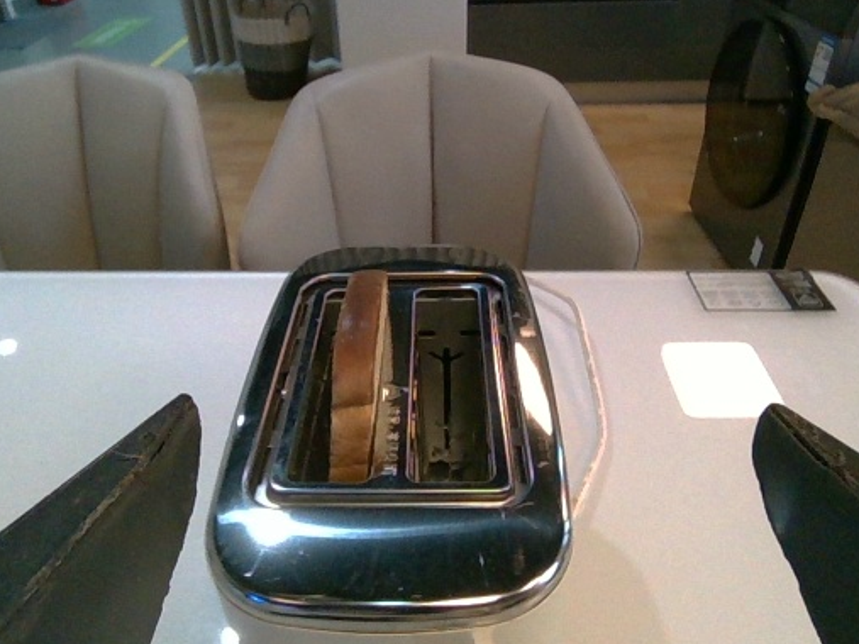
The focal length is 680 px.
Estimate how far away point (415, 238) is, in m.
0.939
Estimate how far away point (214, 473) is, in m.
0.531
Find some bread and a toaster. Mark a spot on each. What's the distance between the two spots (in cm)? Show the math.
Bread: pixel (363, 365), depth ≈ 30.2 cm
Toaster: pixel (387, 536), depth ≈ 26.5 cm
Difference across the image ≈ 6.4 cm
Depth difference = 30.2 - 26.5 = 3.7 cm
Total distance = √(difference across the image² + depth difference²) = √(6.4² + 3.7²) = 7.4 cm
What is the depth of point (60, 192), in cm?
96.5
